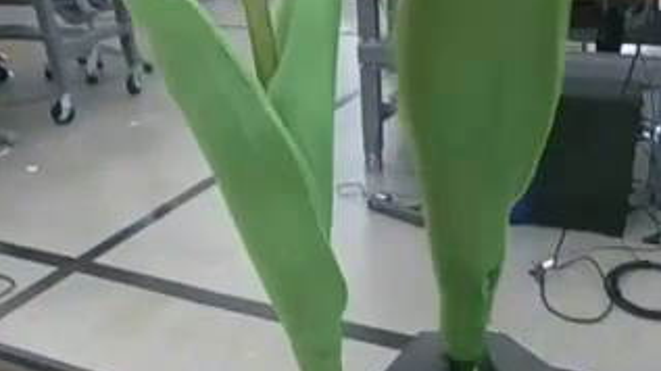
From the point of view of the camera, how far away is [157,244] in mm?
2420

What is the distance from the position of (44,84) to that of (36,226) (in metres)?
1.984

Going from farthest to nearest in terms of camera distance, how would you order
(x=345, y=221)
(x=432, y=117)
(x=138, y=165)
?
(x=138, y=165), (x=345, y=221), (x=432, y=117)

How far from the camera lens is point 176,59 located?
0.404 feet

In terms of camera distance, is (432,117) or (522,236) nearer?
(432,117)

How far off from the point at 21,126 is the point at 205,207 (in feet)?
5.074

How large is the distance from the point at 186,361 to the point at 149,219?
924 millimetres

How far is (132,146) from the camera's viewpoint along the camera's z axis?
10.919 feet

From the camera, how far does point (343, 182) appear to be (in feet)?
9.258

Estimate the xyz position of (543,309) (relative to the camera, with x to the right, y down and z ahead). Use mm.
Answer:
(621, 362, 1896)

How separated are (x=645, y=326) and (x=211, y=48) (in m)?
1.939

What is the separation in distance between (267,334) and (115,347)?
0.412 metres

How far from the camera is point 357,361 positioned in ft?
5.805

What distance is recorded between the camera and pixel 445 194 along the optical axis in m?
0.089

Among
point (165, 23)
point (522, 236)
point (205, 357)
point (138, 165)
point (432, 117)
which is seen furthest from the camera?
point (138, 165)

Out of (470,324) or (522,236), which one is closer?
(470,324)

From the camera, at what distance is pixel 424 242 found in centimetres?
231.1

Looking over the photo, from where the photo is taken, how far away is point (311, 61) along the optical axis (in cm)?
13.3

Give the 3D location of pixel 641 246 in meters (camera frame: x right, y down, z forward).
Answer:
(1.049, 0.206, 2.170)

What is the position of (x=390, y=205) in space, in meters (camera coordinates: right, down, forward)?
(0.237, 0.079, 2.584)

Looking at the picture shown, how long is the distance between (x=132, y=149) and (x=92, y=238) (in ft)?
2.880

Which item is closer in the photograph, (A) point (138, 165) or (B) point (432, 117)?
(B) point (432, 117)

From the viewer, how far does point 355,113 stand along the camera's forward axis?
3572 mm
